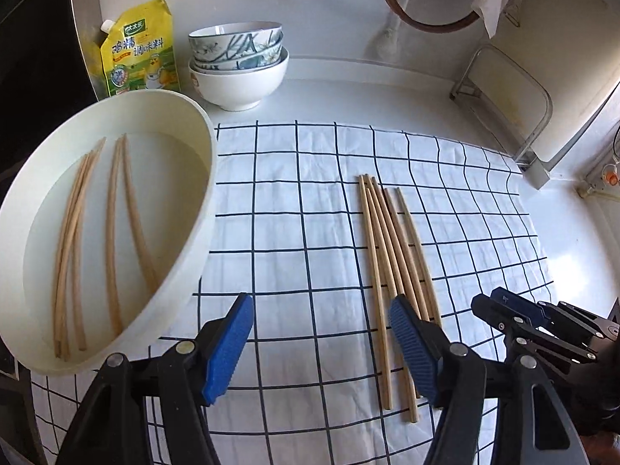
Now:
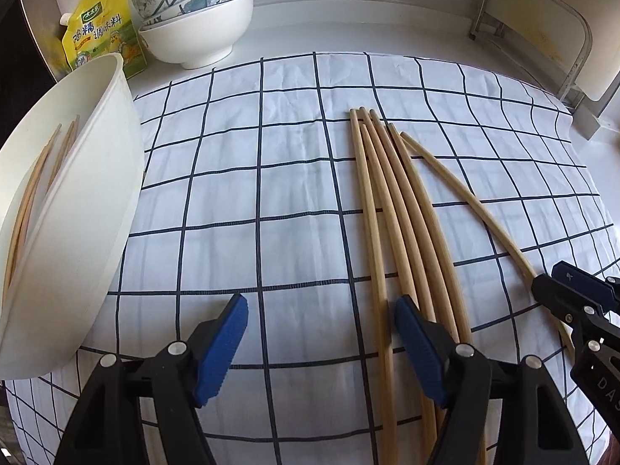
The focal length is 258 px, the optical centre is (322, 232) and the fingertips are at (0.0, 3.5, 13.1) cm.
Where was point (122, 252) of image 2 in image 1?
[206, 265]
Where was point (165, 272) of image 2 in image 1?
[242, 282]
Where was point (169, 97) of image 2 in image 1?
[220, 140]
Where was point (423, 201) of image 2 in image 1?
[402, 243]
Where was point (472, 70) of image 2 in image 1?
[445, 143]
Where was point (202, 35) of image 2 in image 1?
[248, 89]
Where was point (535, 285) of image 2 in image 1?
[474, 301]
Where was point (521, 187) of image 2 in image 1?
[468, 233]
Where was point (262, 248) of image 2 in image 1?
[310, 268]
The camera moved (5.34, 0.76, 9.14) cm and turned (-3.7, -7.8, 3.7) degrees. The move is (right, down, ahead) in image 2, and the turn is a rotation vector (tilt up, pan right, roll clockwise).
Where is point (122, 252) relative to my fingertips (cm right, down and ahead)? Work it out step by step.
Match in image 1: (206, 265)
Lens distortion: too large to triangulate
Depth ≈ 12.3 cm
Right of the camera ≈ -12.3 cm
Down from the camera ≈ 1.3 cm
Offset = (right, down, depth) - fingertips = (-12.3, 1.3, 12.3) - (0.0, 3.5, 13.1) = (-12.3, -2.2, -0.8) cm
Between the fingers? no
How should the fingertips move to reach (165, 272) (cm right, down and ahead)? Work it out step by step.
Match in image 1: (242, 282)
Lens distortion: too large to triangulate
Depth ≈ 12.7 cm
Right of the camera ≈ -9.0 cm
Down from the camera ≈ 2.3 cm
Offset = (right, down, depth) - fingertips = (-9.0, 2.3, 12.7) - (0.0, 3.5, 13.1) = (-9.0, -1.2, -0.4) cm
Between the fingers? no
